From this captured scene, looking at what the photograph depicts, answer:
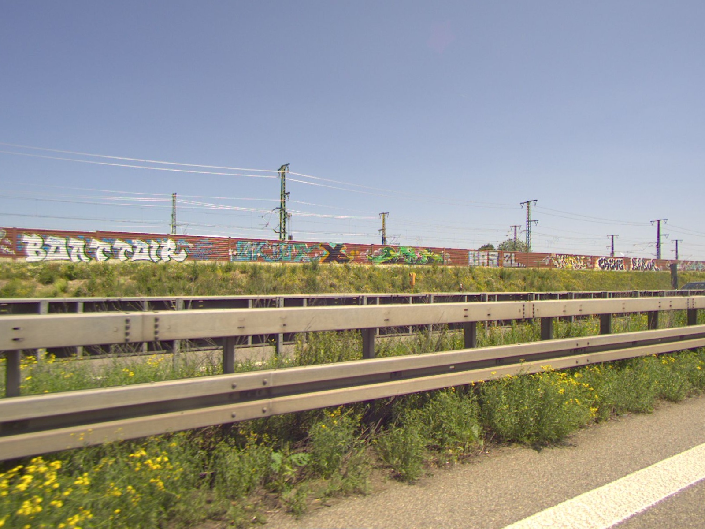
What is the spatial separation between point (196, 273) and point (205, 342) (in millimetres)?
31367

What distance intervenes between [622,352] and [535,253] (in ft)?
191

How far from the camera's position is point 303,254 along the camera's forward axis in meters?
41.2

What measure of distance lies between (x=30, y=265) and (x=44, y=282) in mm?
1676

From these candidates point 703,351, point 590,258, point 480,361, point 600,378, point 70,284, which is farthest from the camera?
point 590,258

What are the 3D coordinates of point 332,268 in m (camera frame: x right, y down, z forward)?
(-1.82, 0.33, 39.86)

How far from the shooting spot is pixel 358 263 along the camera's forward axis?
140ft

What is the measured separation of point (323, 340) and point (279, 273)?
32.6m

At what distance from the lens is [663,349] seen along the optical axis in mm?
6876

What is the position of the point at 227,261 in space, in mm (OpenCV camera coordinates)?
(-10215, -253, 35072)

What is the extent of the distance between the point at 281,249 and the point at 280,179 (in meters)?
12.8

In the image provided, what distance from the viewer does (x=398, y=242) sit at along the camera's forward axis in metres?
47.2

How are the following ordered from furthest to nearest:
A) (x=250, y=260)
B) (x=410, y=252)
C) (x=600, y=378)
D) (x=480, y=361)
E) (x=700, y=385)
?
(x=410, y=252), (x=250, y=260), (x=700, y=385), (x=600, y=378), (x=480, y=361)

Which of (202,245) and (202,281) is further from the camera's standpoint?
(202,245)

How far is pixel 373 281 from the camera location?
40.4m

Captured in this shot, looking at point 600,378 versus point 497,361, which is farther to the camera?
point 600,378

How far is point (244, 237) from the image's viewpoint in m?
38.1

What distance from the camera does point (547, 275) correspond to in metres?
54.2

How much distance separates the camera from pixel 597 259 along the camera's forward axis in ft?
223

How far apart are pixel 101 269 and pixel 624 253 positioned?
74.9 m

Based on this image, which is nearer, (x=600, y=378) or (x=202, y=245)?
(x=600, y=378)

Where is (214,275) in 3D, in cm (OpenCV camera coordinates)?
(-1081, 81, 3371)

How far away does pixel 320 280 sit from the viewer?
3642cm
